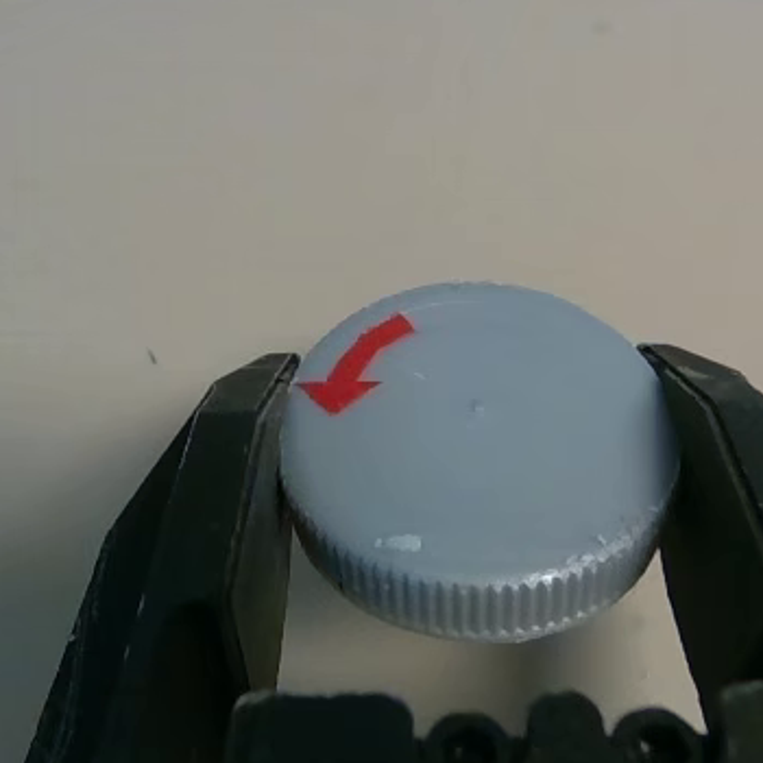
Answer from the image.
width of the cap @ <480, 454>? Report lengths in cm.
Approx. 5 centimeters.
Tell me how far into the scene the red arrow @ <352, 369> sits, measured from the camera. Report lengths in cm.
Approx. 11 centimeters.
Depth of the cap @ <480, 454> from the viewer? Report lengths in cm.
Approx. 10 centimeters.
